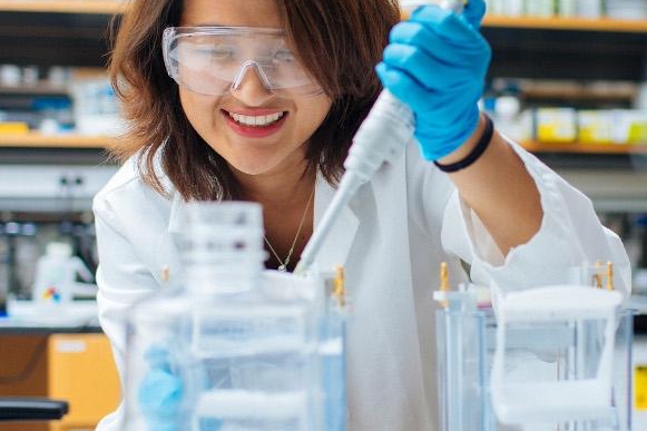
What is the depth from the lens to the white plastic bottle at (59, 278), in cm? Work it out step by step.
Edge pixels: (60, 241), (60, 306)
Real size across the line of sight ≈ 20.3 cm
Size in pixels = 306 − 241 = 65 px
Focal length ≈ 950 px
Distance from the camera = focal length × real size / size in pixels = 950 × 20.3 / 65 = 296.7 cm
